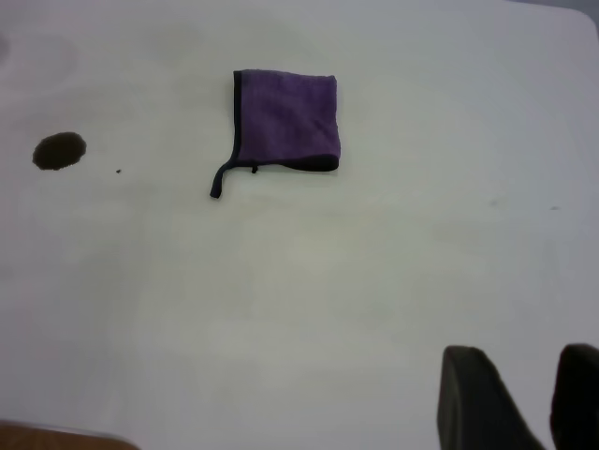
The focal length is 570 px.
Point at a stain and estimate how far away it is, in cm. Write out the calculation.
Location: (59, 151)
Edges: (32, 160), (85, 142)
Apparent size = sqrt((85 - 32)^2 + (160 - 142)^2) = 56 px
True size: about 5.3 cm
Distance = focal length * true size / apparent size = 570 * 5.3 / 56 = 53.9 cm
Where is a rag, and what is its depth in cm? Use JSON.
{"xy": [285, 119], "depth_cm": 59.4}
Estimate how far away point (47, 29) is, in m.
0.657
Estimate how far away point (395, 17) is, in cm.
68.9
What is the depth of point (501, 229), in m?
0.547
